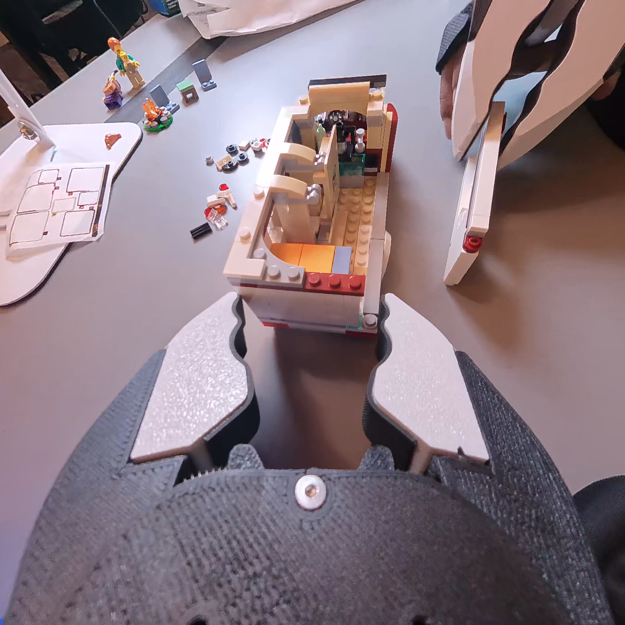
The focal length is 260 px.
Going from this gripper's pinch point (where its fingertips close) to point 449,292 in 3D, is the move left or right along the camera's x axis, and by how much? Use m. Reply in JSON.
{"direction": "right", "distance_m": 0.084}

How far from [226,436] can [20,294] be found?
25.0 centimetres

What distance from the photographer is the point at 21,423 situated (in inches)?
6.37

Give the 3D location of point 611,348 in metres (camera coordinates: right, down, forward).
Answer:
(0.154, 0.019, 0.135)

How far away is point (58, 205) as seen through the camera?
23.5 centimetres

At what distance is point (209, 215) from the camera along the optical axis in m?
0.21

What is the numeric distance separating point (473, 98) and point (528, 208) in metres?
0.08

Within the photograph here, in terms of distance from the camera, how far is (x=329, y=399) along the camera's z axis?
5.67 inches

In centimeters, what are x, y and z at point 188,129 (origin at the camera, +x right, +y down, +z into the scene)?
(-13.1, -19.3, 27.7)

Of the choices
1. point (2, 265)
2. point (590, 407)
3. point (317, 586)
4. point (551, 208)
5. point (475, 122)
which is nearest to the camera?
point (317, 586)

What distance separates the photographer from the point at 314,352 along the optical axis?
15.7cm

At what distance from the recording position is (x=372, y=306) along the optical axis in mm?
137

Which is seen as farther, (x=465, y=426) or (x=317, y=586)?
(x=465, y=426)

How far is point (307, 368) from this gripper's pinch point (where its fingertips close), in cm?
4.3

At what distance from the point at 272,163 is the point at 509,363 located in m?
0.16

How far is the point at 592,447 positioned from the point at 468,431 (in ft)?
0.36

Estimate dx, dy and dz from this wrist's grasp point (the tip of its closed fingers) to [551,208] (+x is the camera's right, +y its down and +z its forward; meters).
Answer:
(0.161, -0.061, 0.031)

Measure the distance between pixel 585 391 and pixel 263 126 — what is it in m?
0.32

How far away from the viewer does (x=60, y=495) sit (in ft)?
0.17

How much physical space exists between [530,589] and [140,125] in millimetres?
421

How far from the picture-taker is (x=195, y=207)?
225 millimetres

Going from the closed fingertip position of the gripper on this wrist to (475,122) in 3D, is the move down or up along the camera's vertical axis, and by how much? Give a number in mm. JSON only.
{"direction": "up", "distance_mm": 101}

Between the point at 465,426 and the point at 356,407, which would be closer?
the point at 465,426

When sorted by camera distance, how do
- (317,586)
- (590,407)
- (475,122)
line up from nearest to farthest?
(317,586) < (590,407) < (475,122)

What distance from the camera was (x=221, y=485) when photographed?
1.98 inches

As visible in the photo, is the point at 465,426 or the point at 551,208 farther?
the point at 551,208

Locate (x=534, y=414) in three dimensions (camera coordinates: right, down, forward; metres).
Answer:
(0.108, 0.050, 0.128)
